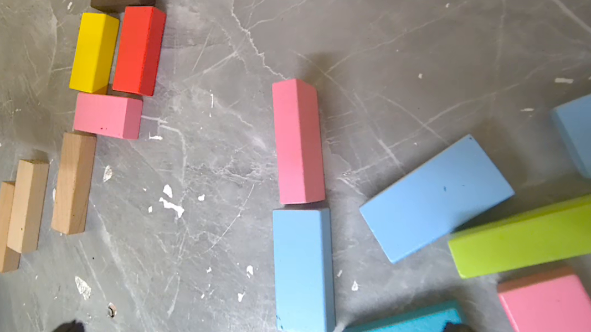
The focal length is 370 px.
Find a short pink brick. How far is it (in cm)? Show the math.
Location: (108, 116)
Edge pixels: (105, 135), (110, 96)
Size in the image = √((110 − 105)² + (135 − 96)²) = 39 px
Actual size ≈ 2.8 cm
Depth = focal length × actual size / size in the image = 370 × 2.8 / 39 = 26.6 cm
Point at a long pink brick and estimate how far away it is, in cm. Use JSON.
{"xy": [300, 162], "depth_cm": 19.0}
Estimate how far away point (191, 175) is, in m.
0.258
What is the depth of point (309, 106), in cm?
20.4
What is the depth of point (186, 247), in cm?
25.5
